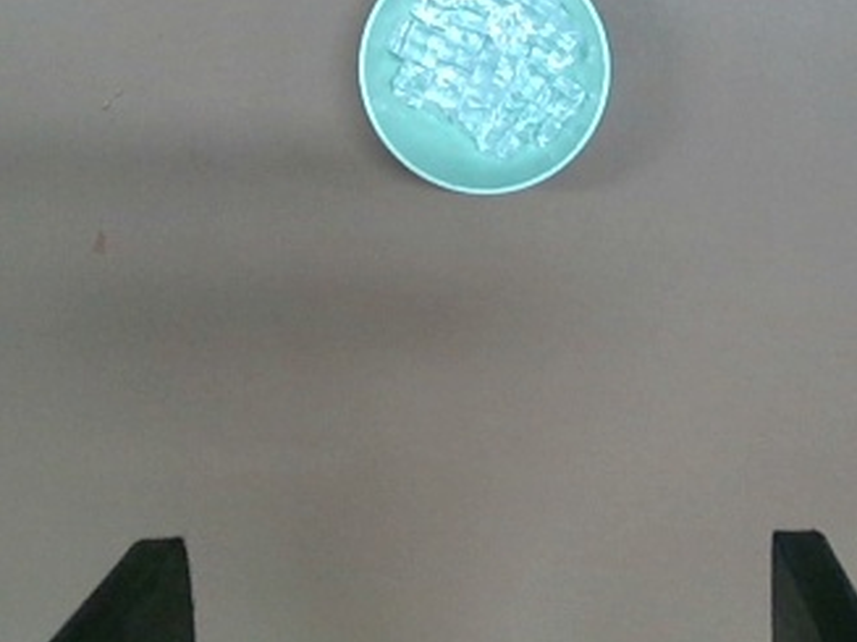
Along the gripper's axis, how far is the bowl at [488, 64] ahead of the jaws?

About 16.4in.

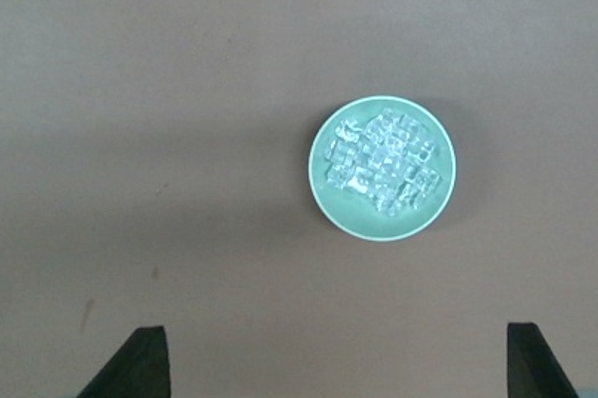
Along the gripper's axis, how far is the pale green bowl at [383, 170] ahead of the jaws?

About 15.3in.

